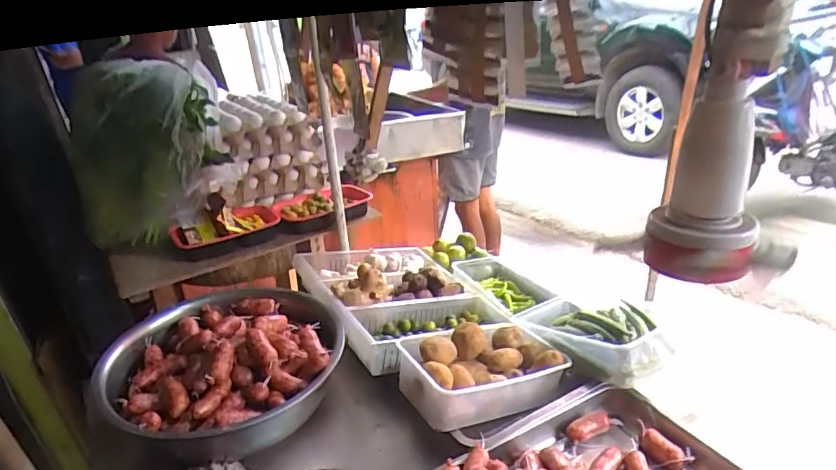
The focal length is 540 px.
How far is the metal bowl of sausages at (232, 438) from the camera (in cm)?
87.7
